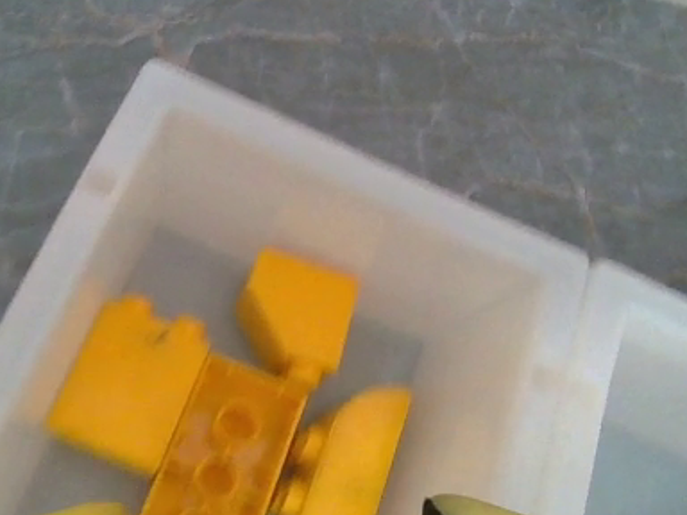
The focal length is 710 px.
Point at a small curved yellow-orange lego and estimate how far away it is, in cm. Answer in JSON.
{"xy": [326, 506], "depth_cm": 18.4}
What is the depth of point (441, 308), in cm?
20.6
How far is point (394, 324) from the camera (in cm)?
23.1
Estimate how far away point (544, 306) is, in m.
0.167
